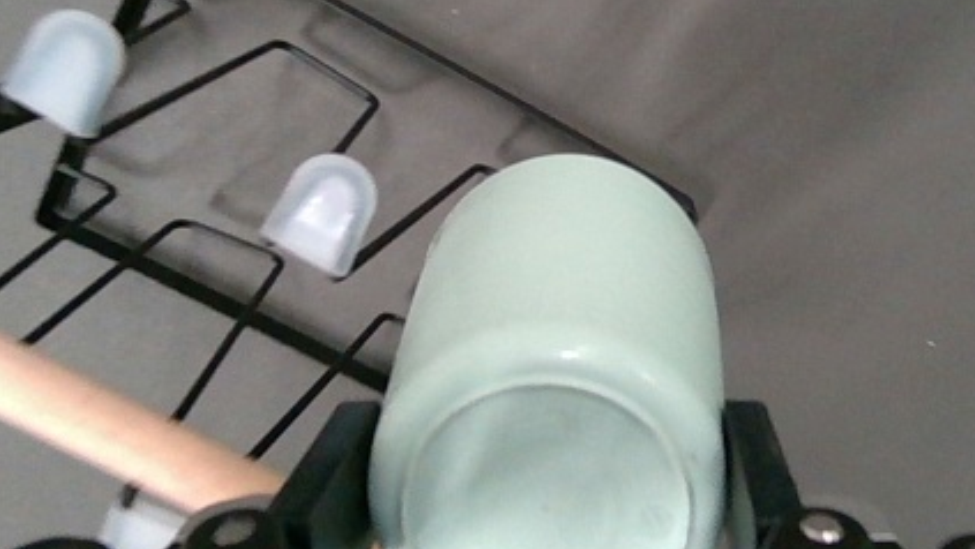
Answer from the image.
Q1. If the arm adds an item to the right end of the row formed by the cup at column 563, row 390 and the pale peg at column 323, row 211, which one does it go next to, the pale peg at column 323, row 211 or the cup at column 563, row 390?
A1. The cup.

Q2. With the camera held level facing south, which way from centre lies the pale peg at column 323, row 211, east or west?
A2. East.

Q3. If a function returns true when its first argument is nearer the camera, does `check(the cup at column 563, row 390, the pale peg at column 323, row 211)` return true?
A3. Yes.

